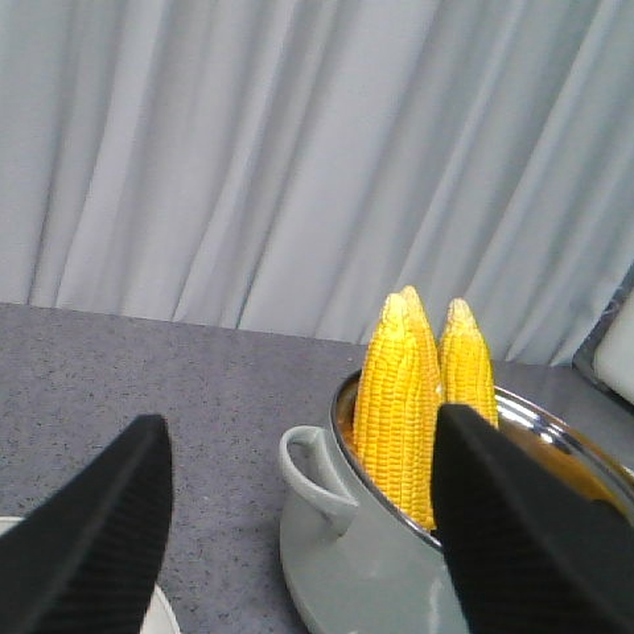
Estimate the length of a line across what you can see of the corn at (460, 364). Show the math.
Physical size ≈ 3.7 cm
Opposite edges: (441, 367), (488, 361)
Apparent size = √((488 - 441)² + (367 - 361)²) = 47 px
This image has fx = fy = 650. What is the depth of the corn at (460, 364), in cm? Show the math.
Depth = focal length × physical size / apparent size = 650 × 3.7 / 47 = 51.2 cm
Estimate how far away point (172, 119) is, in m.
0.692
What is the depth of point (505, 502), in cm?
8.7
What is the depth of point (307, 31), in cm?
69.8
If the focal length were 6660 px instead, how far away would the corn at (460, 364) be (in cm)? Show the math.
Depth = focal length × physical size / apparent size = 6660 × 3.7 / 47 = 524.3 cm
